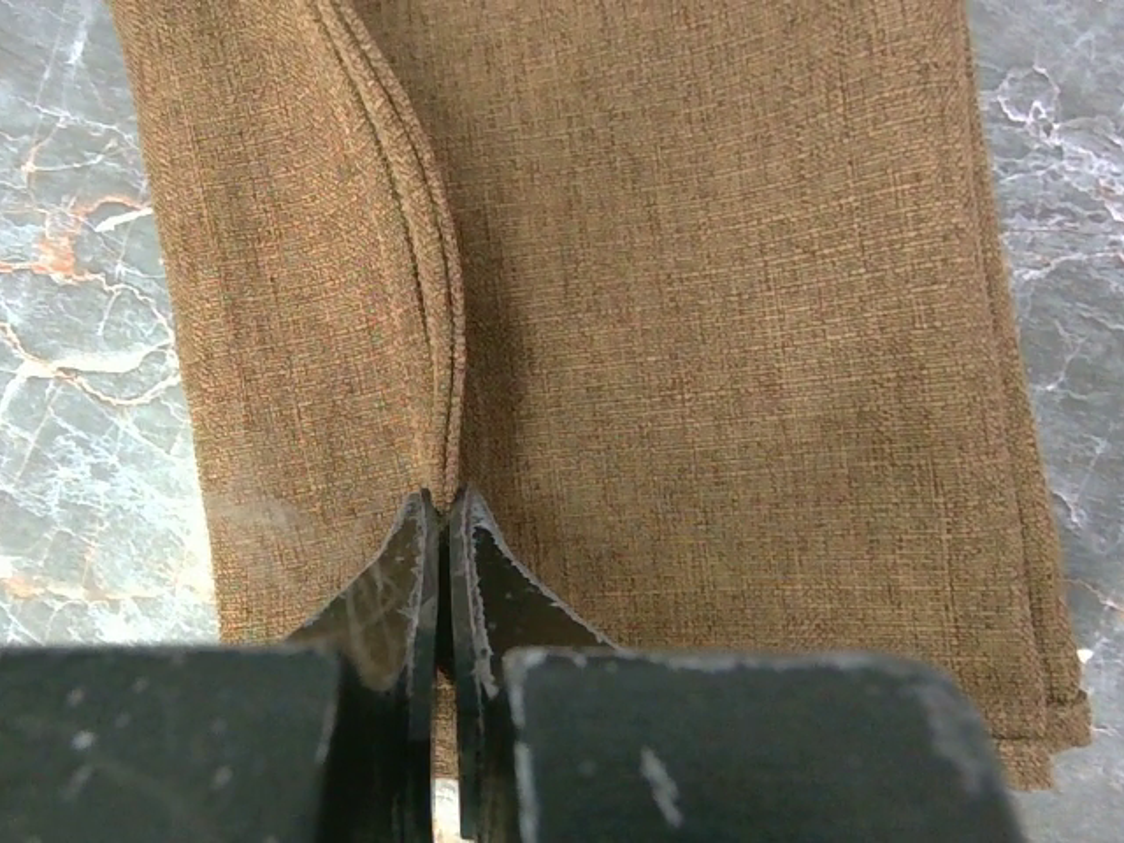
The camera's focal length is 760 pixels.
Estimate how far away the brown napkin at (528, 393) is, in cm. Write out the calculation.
Real span: about 17.2 cm
Edge pixels: (188, 393), (1026, 393)
Apparent span = 1026 - 188 = 838 px
Distance = focal length * real span / apparent span = 760 * 17.2 / 838 = 15.6 cm
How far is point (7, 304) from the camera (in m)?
0.18
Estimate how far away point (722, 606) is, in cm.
15.1
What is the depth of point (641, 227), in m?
0.15
